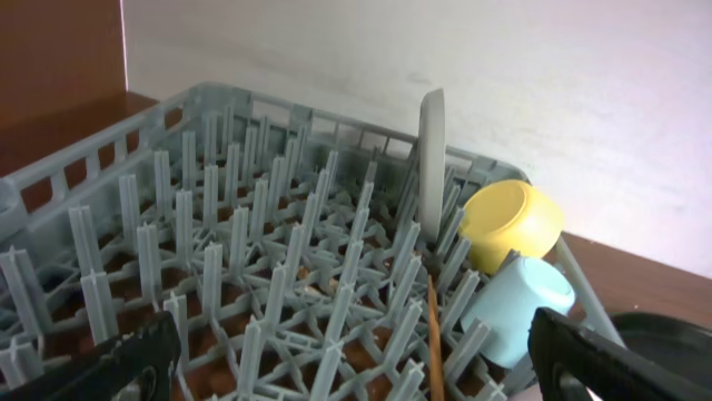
- Given the gripper's current pointing direction, how far ahead of the fingertips is the light blue cup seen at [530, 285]? Tell me briefly.
- Approx. 17.1 cm.
- Please report the distance between the fingertips and the yellow bowl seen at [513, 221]. Answer in a sentence.
- The yellow bowl is 33.5 cm away.
- The light blue cup sits on which side of the fingers, left or right? Answer in a sentence.
- For the light blue cup, it's right.
